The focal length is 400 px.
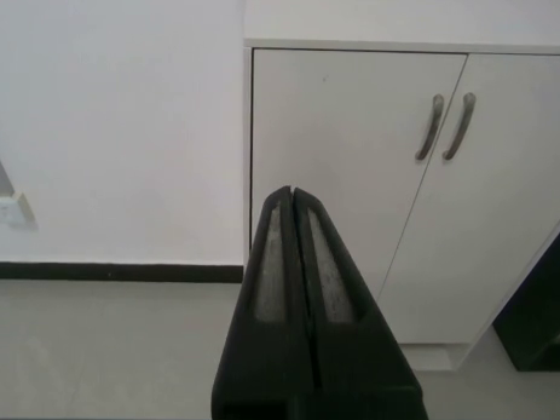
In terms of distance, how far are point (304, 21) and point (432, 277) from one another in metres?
0.56

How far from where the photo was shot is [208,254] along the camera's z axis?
117.6 centimetres

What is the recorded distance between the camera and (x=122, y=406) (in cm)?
96.3

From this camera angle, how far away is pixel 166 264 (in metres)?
1.19

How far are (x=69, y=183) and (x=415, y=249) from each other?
84.0 centimetres

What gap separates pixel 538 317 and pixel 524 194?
0.52m

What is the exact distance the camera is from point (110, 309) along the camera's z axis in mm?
1149

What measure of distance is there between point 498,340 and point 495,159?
78.3 cm

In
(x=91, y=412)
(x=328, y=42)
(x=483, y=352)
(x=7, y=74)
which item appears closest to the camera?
(x=328, y=42)

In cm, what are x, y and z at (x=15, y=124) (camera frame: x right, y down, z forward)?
(-60.8, -19.7, 87.9)

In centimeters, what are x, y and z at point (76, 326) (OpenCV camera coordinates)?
(-58.7, 33.5, 110.5)

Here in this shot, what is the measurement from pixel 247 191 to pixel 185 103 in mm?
361

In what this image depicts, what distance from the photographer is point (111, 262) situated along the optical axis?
1.18 m

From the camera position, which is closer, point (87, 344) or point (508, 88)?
point (508, 88)

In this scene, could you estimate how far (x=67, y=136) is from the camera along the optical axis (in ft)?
2.97

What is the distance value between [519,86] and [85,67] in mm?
782

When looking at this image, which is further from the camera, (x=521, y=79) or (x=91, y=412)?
(x=91, y=412)

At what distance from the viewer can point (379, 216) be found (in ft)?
2.29

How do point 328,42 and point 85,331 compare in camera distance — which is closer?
point 328,42

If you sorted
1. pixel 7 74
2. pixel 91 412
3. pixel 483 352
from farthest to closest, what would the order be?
pixel 483 352 → pixel 91 412 → pixel 7 74

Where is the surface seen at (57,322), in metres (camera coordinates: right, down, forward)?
(-0.646, 0.326, 1.107)

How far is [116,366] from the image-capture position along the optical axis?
3.390ft

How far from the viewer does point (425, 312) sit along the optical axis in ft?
2.97
